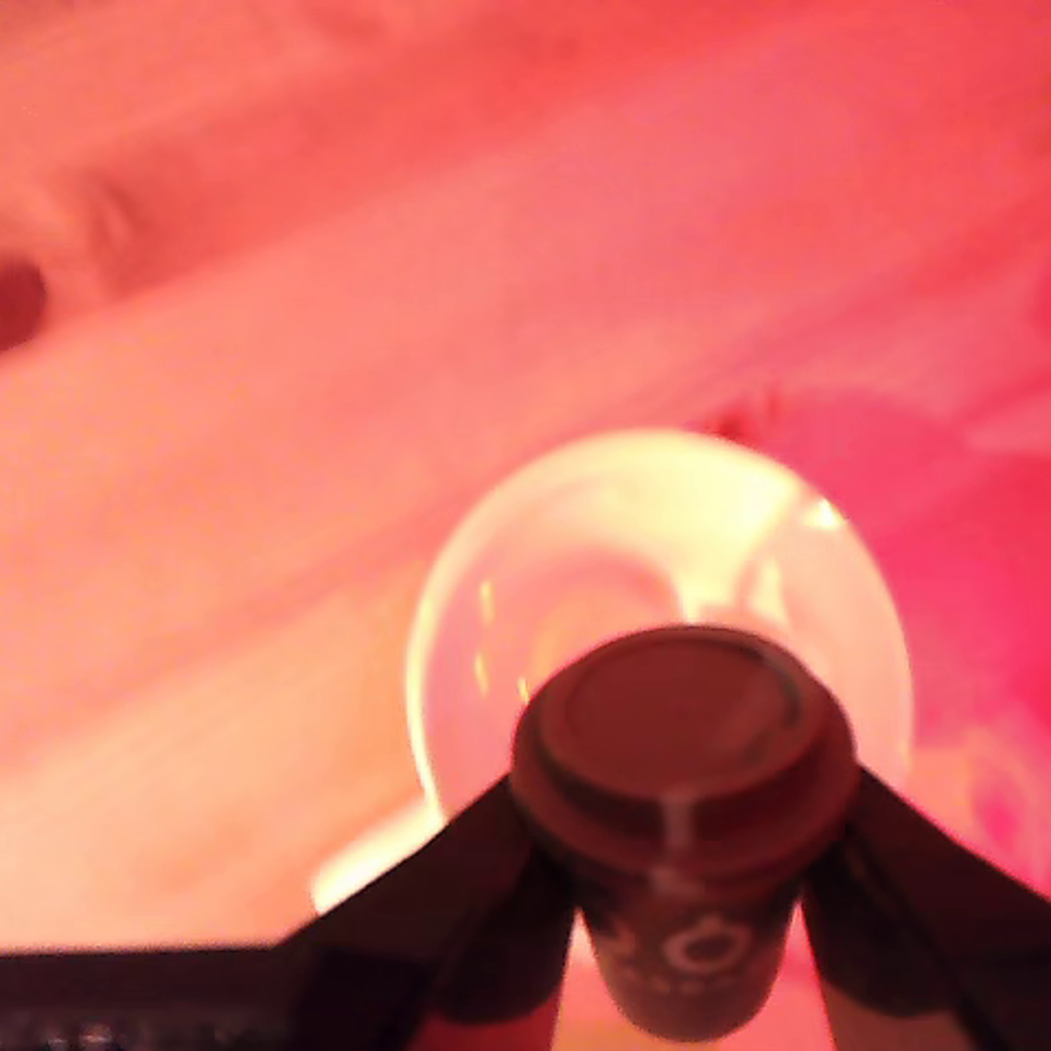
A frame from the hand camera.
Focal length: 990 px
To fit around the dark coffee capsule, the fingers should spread 3 cm.
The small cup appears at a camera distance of 9 cm.
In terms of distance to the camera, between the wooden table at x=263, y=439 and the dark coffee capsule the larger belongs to the wooden table.
